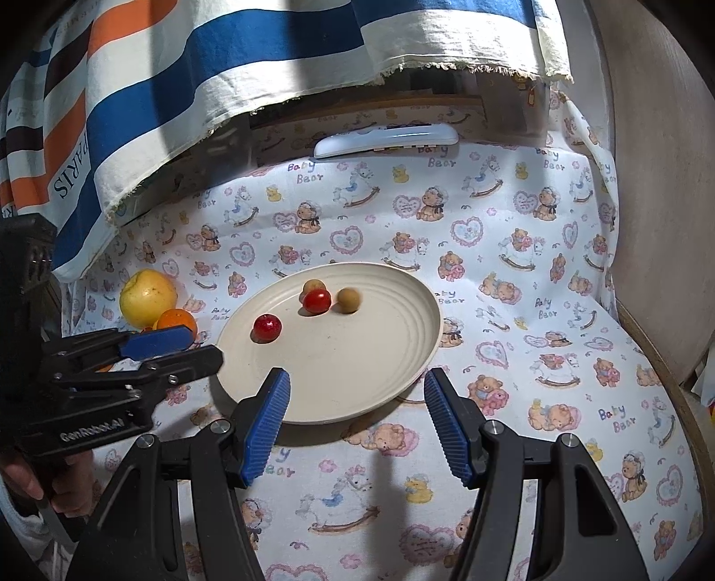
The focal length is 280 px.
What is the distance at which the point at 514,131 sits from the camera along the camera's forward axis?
21.8cm

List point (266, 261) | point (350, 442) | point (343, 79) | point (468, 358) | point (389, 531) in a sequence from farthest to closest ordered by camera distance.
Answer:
point (266, 261), point (343, 79), point (468, 358), point (350, 442), point (389, 531)

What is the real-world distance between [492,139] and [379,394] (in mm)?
290

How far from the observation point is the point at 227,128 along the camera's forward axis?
243 millimetres

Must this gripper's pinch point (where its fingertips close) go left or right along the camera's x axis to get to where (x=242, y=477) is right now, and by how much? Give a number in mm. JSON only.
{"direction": "left", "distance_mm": 32}

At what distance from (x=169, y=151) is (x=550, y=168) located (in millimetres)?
403

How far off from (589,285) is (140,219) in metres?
0.62

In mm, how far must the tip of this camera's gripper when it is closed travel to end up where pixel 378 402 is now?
32

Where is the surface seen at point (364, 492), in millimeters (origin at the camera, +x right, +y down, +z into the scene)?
(4, 110, 130)

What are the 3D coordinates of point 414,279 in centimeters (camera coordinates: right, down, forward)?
(5.3, -2.1, 25.6)

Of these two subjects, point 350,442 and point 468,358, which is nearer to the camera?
point 350,442

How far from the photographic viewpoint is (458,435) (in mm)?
73

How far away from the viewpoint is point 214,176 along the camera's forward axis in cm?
26.9

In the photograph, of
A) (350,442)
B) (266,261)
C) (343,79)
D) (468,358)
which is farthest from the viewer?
(266,261)

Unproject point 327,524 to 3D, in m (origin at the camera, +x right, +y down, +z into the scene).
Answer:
(-0.017, 0.124, 0.115)

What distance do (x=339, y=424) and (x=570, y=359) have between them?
201 mm

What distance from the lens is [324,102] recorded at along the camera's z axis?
12.95 inches

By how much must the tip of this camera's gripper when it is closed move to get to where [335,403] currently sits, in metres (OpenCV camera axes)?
(-0.017, 0.035, 0.053)

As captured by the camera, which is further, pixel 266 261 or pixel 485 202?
pixel 266 261

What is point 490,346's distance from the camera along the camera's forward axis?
202 mm

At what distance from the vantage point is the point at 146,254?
321mm

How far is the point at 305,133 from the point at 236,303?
0.825 feet

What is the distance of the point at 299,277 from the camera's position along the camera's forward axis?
0.30 metres

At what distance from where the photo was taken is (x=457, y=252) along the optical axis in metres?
0.28

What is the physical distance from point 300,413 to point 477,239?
24.0 centimetres

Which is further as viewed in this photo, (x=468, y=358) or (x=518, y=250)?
(x=518, y=250)

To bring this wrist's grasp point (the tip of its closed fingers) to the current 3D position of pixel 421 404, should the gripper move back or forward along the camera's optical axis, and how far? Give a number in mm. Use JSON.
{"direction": "forward", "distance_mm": 46}
